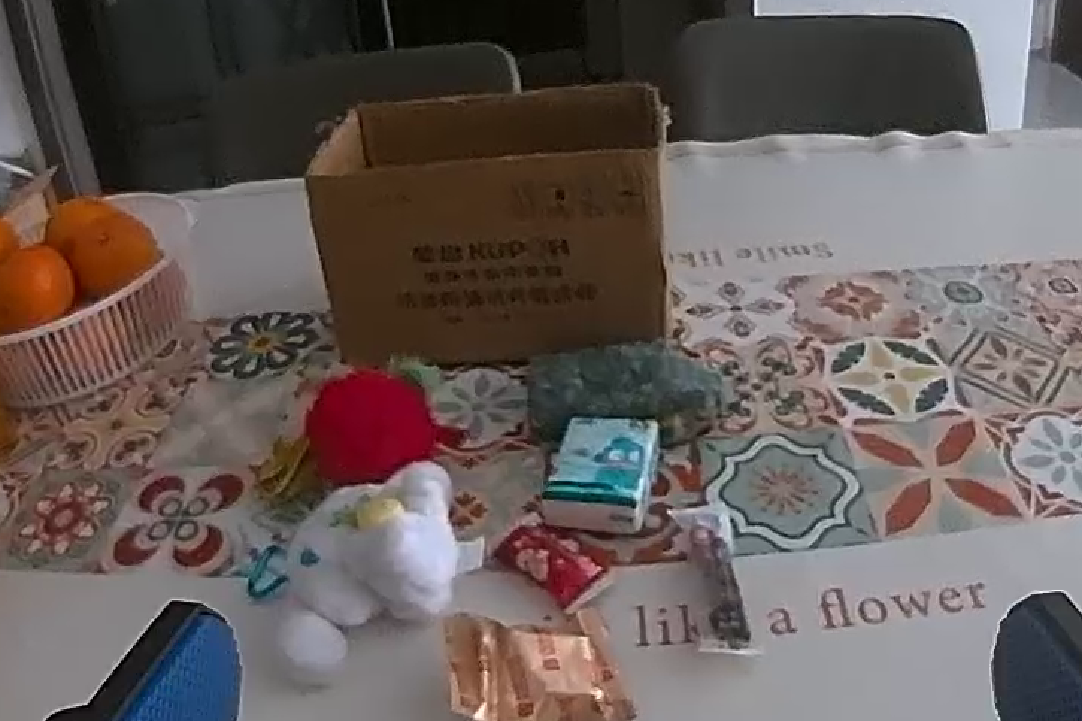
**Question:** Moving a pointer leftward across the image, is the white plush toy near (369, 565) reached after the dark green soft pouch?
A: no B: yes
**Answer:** B: yes

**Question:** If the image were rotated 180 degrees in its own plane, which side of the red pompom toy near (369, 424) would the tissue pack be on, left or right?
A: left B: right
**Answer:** A: left

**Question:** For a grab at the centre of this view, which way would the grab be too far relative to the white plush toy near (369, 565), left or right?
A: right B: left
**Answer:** A: right

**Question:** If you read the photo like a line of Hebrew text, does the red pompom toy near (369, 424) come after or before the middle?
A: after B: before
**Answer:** A: after

